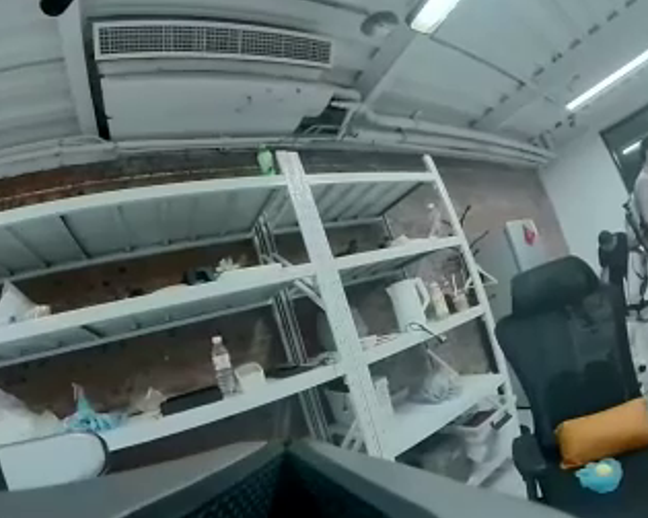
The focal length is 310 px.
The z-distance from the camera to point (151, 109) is 146.1cm.
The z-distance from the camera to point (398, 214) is 252.7cm.
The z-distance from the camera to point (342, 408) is 155.8cm.
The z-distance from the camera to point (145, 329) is 138.3cm.
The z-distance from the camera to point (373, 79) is 208.3cm.
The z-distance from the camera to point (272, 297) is 166.3cm.
